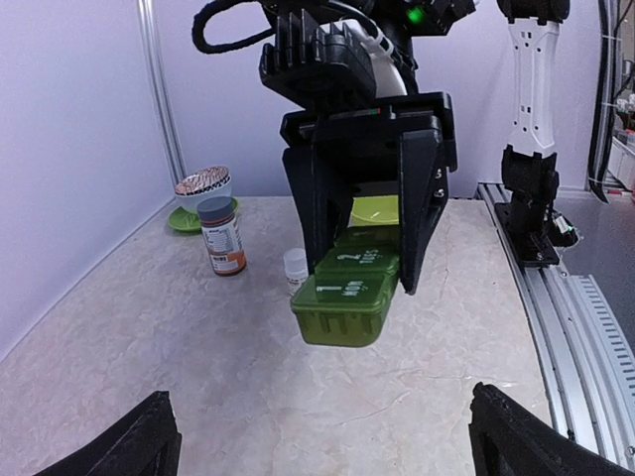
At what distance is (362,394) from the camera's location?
1.031ft

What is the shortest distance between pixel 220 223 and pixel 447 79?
51.8 cm

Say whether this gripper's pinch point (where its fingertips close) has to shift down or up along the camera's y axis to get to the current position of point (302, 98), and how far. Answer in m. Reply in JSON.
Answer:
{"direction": "up", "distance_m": 0.115}

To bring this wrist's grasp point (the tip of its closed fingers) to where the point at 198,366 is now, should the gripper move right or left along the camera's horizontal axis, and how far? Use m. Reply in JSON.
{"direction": "left", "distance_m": 0.136}

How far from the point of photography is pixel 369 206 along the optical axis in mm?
591

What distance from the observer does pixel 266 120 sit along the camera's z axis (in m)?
0.756

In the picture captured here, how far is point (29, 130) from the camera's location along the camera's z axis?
0.433 metres

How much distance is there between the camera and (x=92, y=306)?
0.466 meters

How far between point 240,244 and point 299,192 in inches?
13.29

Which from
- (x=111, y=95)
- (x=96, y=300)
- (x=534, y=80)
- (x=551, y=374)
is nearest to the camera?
(x=551, y=374)

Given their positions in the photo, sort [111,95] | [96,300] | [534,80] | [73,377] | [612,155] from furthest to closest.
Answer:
1. [612,155]
2. [111,95]
3. [96,300]
4. [534,80]
5. [73,377]

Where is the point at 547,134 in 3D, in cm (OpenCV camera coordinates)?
(32.7, -14.9, 41.4)

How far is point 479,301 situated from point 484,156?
41.1 centimetres

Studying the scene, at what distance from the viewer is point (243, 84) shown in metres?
0.723

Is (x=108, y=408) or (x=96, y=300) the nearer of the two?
(x=108, y=408)

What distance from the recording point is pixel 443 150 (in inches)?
6.78

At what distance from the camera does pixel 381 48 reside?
0.145 m

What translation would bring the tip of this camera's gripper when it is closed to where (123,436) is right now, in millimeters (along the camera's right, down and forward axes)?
(-48, -3, -29)

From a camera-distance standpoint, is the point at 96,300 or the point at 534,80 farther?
the point at 96,300

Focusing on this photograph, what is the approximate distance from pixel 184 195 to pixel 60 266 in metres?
0.279

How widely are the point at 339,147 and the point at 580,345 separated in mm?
356

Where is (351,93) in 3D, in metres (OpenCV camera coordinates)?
(0.015, -0.067, 0.152)

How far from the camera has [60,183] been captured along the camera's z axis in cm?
51.4

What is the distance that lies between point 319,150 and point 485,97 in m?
0.598

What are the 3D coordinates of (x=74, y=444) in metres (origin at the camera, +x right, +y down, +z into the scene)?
(-0.257, 0.217, 0.261)

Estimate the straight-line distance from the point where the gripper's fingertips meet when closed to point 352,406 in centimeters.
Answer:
23.8

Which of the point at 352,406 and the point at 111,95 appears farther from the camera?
the point at 111,95
